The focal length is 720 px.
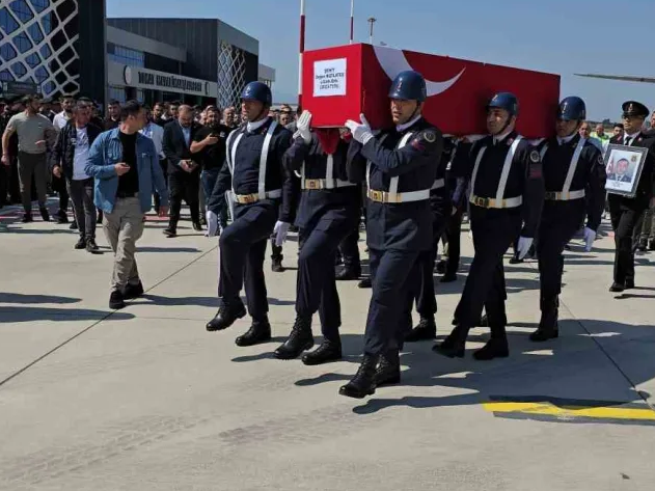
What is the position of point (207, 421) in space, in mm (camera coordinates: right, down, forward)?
(-668, 989, 4179)

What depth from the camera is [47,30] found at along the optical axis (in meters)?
36.1

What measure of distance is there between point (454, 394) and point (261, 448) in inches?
55.2

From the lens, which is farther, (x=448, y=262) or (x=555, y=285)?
(x=448, y=262)

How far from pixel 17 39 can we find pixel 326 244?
3318cm

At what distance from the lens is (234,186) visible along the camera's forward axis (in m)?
5.62

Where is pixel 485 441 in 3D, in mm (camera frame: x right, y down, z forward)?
(855, 1059, 3889)

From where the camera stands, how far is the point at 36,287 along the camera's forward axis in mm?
7568

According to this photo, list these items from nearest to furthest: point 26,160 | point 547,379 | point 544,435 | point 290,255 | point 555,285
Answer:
1. point 544,435
2. point 547,379
3. point 555,285
4. point 290,255
5. point 26,160

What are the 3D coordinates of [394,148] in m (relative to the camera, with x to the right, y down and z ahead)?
(0.44, -0.62, 4.60)

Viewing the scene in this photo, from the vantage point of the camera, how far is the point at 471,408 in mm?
4378

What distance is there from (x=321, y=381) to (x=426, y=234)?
3.96ft

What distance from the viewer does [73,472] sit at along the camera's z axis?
3578 millimetres

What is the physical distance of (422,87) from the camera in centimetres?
451

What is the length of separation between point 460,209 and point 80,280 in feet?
13.6

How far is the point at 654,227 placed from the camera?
407 inches

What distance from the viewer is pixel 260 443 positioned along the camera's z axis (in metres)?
3.89

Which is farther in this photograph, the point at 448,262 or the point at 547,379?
the point at 448,262

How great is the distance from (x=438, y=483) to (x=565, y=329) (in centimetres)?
316

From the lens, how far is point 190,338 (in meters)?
5.82

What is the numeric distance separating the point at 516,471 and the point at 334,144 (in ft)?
8.21

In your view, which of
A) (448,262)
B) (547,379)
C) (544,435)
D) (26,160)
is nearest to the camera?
(544,435)

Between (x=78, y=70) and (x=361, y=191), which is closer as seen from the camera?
(x=361, y=191)
